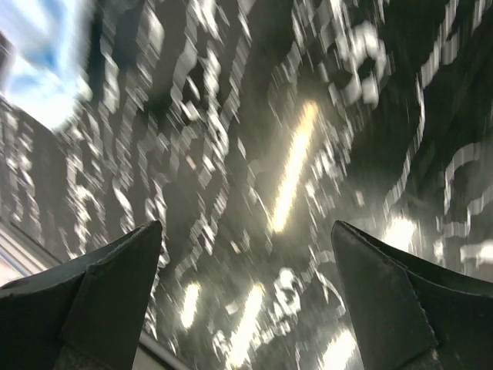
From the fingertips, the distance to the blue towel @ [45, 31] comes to 31.4 centimetres.
